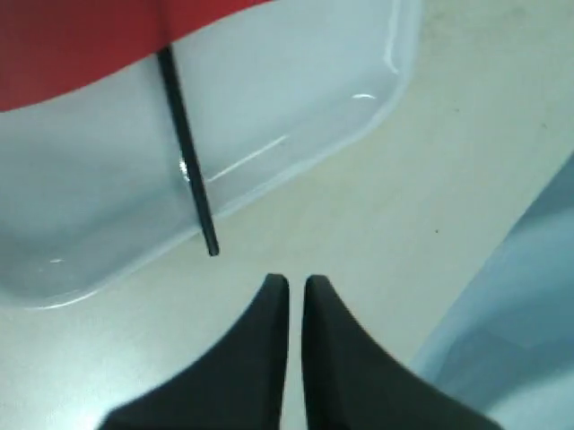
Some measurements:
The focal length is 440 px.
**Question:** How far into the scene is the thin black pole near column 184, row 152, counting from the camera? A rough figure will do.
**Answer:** 195 mm.

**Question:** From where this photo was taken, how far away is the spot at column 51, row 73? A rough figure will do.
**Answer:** 143 mm.

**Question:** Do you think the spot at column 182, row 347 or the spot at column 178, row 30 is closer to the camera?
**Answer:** The spot at column 178, row 30.

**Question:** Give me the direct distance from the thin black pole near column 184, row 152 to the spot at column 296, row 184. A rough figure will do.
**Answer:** 88 mm.

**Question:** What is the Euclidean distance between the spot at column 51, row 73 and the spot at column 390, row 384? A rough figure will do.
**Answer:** 136 mm.

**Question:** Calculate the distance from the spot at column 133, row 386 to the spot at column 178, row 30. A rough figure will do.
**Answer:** 231 mm.

